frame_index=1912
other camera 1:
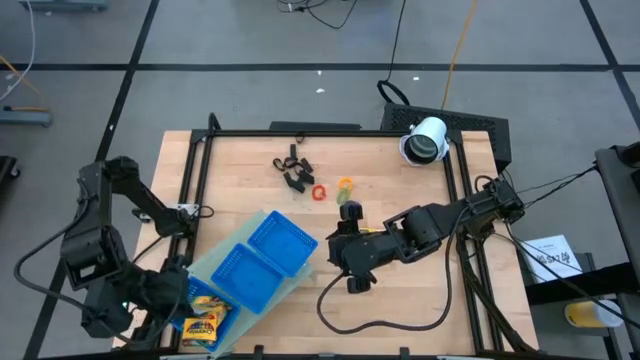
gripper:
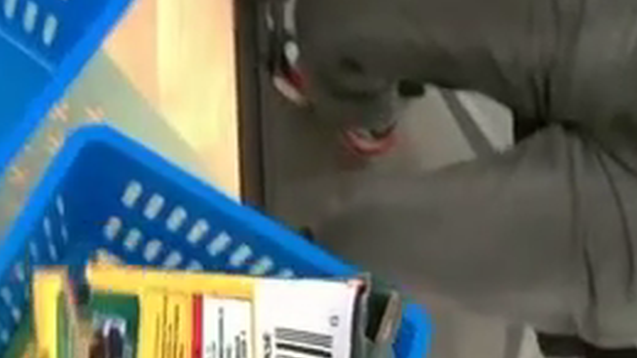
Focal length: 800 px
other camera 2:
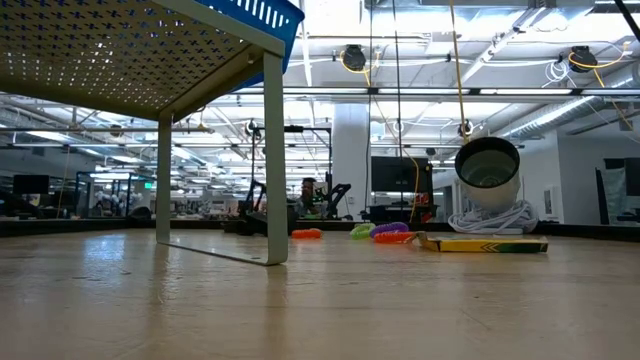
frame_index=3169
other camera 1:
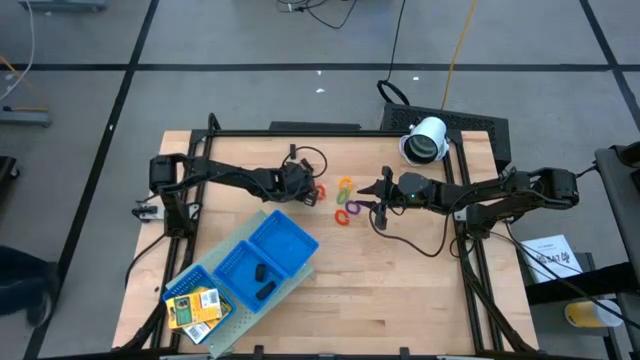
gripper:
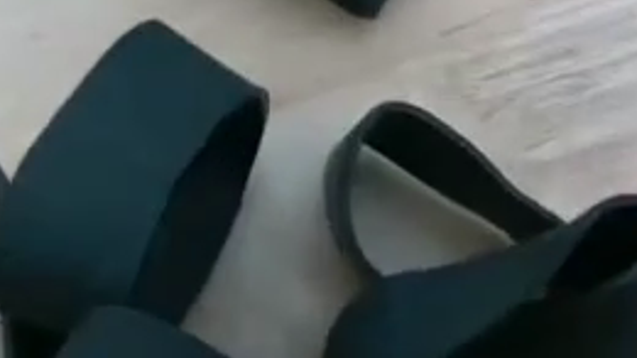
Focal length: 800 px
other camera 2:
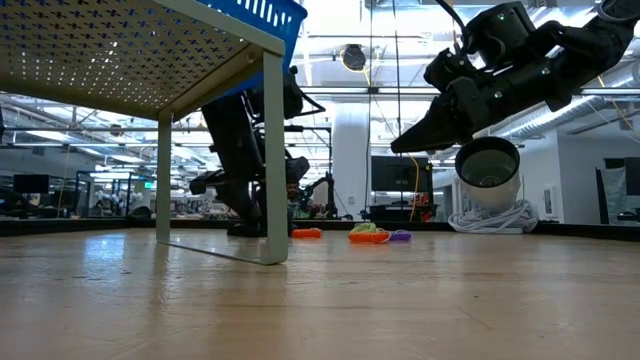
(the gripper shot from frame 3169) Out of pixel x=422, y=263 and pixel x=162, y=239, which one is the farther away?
pixel x=422, y=263
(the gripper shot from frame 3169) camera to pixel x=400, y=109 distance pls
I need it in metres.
0.124
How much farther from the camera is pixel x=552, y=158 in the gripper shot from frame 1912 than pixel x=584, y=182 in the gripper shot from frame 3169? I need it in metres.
0.680
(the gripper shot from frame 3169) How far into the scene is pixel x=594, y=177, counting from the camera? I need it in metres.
0.137
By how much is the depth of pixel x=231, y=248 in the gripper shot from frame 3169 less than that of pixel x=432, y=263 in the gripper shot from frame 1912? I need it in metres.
0.666
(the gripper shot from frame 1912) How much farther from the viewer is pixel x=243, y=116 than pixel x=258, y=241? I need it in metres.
0.229
